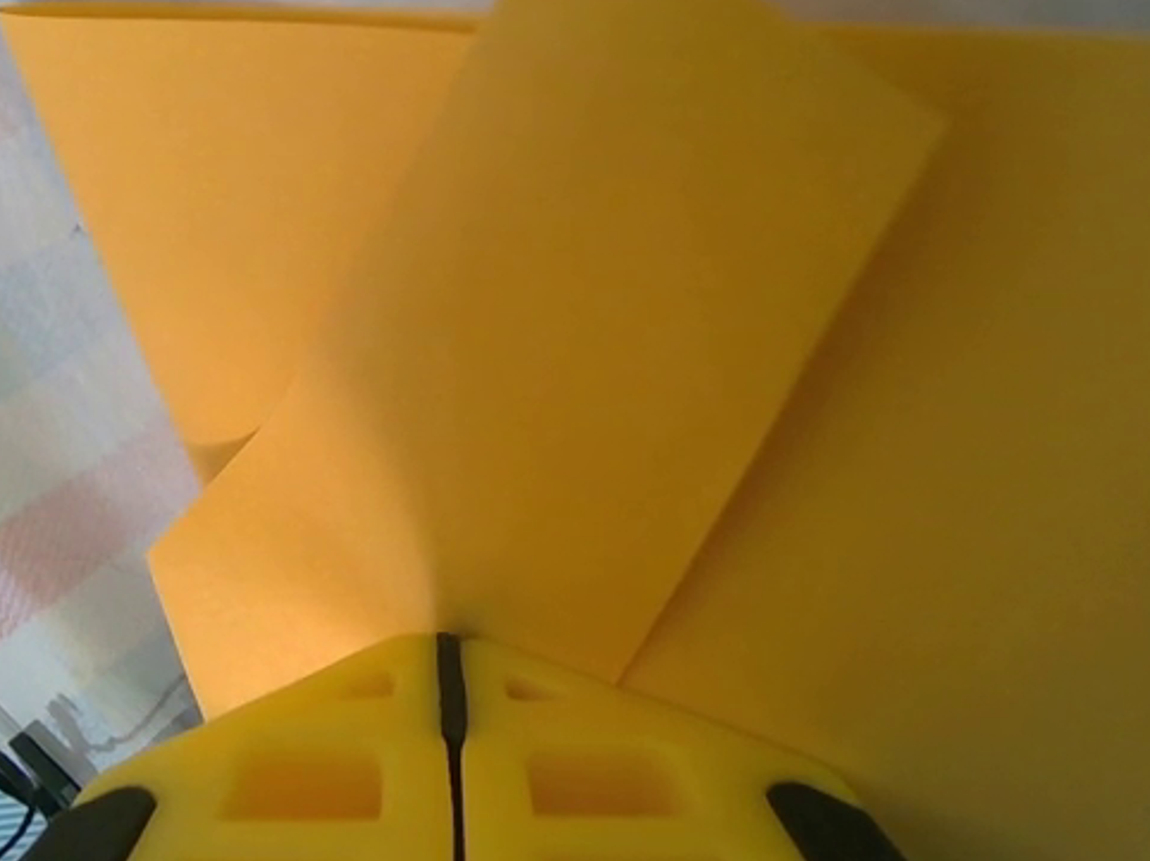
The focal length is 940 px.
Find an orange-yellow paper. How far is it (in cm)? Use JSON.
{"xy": [650, 194], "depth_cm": 4.7}
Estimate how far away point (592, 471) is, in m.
0.060
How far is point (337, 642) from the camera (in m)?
0.094
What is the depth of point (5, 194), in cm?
11.0
